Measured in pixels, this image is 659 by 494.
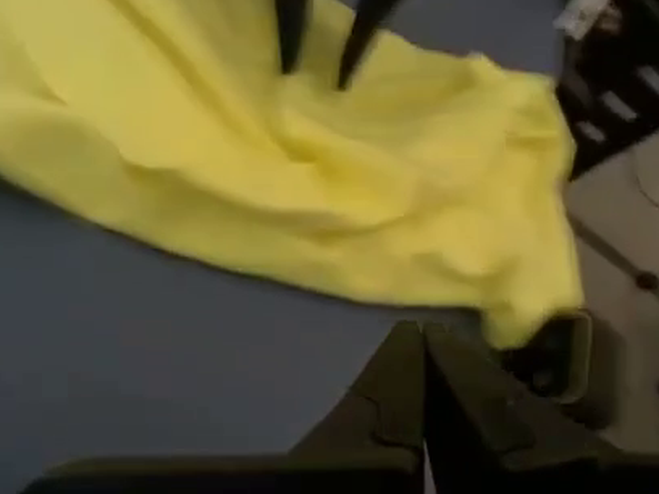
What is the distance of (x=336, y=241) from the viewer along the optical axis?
220mm

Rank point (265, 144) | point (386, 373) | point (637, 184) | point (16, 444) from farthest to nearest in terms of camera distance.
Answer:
point (637, 184) → point (265, 144) → point (16, 444) → point (386, 373)

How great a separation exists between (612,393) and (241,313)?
156 millimetres

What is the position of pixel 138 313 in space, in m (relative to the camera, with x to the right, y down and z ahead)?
(-0.066, 0.023, 0.188)

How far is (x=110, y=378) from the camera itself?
6.98 inches

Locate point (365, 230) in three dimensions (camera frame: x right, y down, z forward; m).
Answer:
(0.016, -0.007, 0.220)

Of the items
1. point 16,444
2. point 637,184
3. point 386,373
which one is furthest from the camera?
point 637,184

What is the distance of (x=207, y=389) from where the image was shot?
0.618 ft

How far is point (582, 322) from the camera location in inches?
8.55

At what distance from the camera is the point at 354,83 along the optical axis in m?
0.26

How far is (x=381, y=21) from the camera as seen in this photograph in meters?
0.22

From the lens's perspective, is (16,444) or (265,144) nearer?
(16,444)

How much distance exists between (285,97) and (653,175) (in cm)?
224.4

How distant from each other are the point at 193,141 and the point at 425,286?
116 mm

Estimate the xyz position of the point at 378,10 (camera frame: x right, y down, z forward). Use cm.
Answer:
(2.1, -9.9, 21.8)

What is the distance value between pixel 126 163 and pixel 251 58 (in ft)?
0.27

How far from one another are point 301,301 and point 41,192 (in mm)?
99

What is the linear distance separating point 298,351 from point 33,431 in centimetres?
8.9

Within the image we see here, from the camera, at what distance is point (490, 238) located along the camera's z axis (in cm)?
24.3

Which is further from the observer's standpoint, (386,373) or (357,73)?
(357,73)

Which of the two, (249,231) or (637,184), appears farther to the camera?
(637,184)

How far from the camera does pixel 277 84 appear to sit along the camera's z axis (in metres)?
0.24

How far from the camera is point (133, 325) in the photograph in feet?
0.61
